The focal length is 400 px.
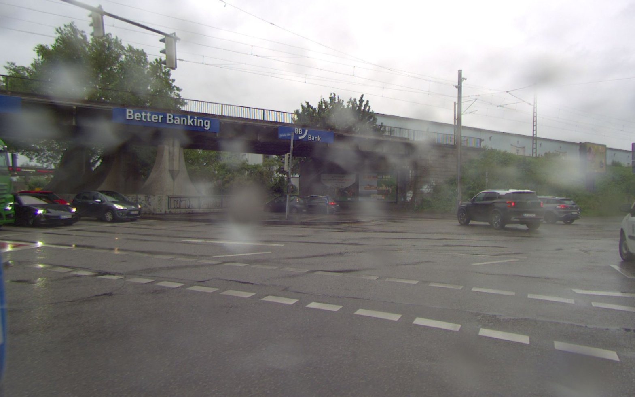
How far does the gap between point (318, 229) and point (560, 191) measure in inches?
1166

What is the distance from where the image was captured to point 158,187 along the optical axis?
81.9 ft

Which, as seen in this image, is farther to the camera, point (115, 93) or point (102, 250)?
point (115, 93)

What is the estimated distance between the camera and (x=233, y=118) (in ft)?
90.2

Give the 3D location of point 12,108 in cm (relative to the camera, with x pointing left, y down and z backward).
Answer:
(1644, -465, -2045)

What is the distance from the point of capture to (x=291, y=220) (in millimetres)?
19018

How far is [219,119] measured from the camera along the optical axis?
88.6 ft

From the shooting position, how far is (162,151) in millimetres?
25298

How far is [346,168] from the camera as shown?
39.2 meters

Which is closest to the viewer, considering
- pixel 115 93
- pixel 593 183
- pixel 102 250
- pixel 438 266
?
pixel 438 266

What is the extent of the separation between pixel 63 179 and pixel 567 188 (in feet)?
138

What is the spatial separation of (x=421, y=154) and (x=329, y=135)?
1079 cm

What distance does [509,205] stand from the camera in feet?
53.7

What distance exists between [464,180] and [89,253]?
3461 centimetres

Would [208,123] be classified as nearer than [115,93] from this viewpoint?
Yes

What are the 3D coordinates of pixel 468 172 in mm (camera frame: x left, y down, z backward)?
(-14015, -2355, -37922)

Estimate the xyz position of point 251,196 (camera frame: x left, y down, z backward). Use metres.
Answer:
(7.67, -0.22, -45.80)

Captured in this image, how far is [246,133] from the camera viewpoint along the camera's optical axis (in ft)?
95.9

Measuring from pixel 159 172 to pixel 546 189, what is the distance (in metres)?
32.6

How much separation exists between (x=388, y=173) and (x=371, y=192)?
2400mm

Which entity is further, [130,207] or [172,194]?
[172,194]

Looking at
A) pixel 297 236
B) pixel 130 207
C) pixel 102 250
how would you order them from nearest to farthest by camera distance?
pixel 102 250
pixel 297 236
pixel 130 207

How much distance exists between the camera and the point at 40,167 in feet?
252
